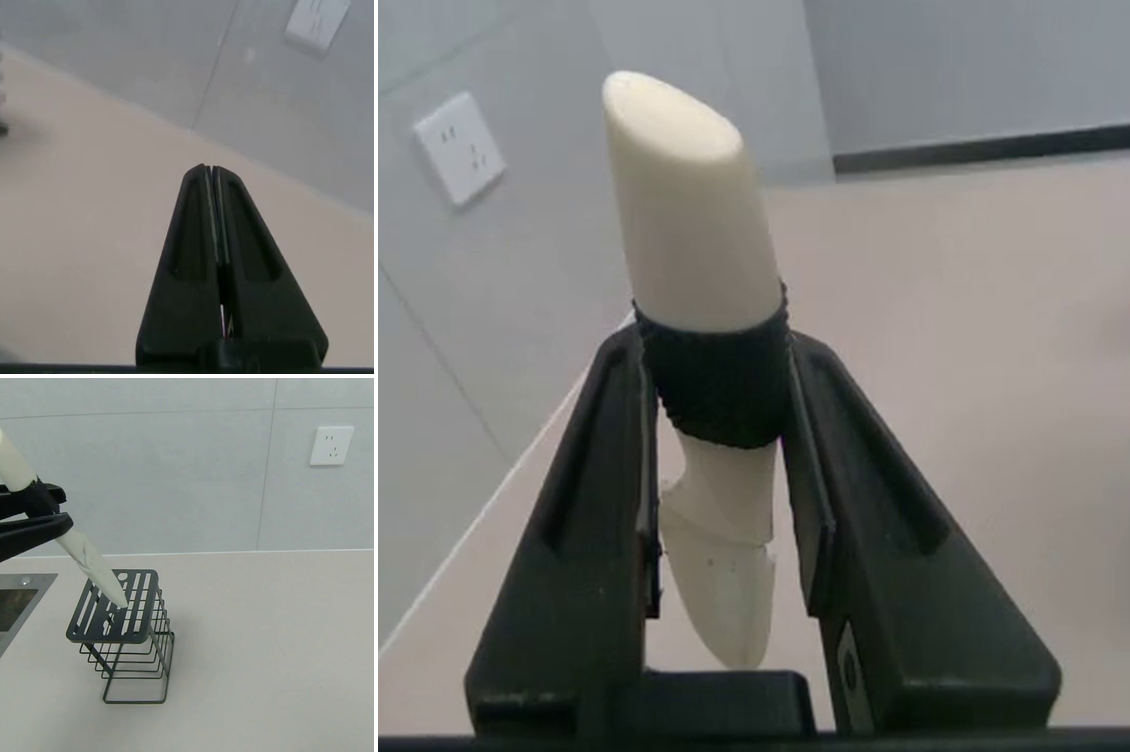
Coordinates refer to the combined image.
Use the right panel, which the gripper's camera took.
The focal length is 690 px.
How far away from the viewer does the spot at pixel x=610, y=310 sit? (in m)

about 0.901m

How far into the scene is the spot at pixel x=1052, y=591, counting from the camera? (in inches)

about 20.2in

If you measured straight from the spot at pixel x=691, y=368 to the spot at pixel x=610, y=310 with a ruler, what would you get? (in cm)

about 83.3cm

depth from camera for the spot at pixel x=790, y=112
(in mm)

about 1442mm

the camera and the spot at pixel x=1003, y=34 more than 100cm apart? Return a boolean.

true

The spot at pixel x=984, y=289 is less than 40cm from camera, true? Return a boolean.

false

